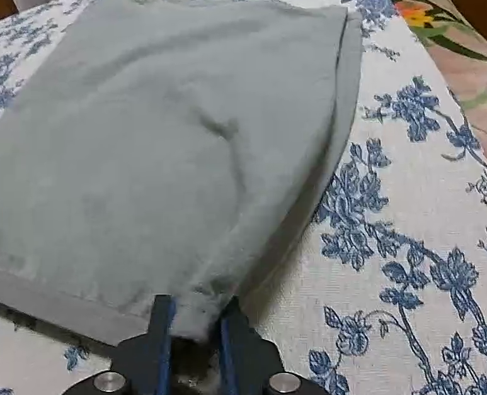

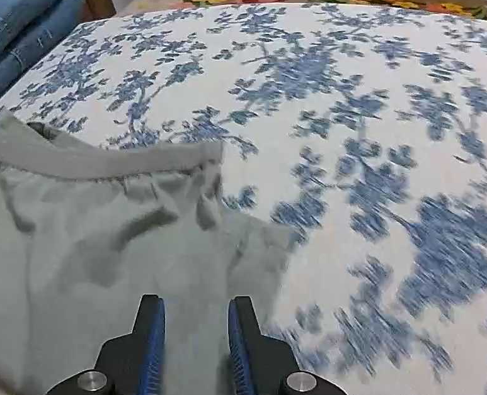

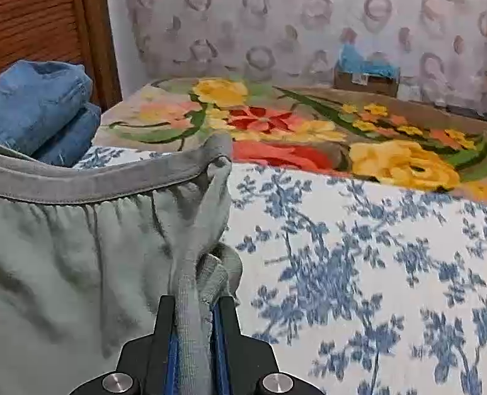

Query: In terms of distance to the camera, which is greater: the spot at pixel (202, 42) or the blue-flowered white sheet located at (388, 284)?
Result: spot at pixel (202, 42)
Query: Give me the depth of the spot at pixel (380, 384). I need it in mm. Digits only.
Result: 221
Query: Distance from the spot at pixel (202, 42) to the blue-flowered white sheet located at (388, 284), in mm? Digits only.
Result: 1979
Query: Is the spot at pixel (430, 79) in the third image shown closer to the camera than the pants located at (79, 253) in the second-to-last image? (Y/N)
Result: N
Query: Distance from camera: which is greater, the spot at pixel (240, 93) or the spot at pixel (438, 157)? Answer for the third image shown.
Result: spot at pixel (240, 93)
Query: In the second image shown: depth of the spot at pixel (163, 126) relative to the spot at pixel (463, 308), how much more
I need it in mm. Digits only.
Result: 113
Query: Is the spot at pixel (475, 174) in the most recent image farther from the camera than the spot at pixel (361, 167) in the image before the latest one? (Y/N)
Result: Y
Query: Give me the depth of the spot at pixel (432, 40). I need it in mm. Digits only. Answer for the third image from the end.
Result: 697
